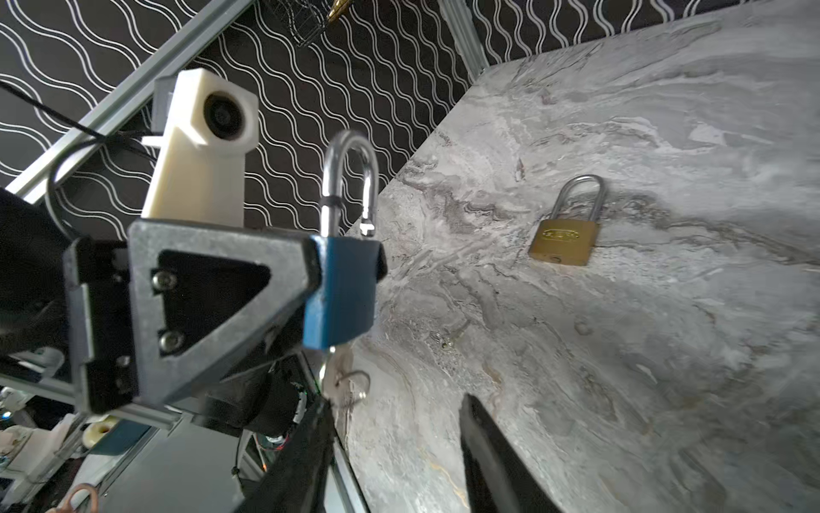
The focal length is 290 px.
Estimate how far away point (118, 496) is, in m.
0.528
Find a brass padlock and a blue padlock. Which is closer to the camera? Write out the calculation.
Brass padlock: pixel (565, 237), depth ≈ 30.0 cm
Blue padlock: pixel (340, 308), depth ≈ 9.4 cm
Comparison: 9.4 < 30.0
Closer to the camera: blue padlock
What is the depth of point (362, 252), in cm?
10.7
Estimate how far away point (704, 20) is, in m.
0.382
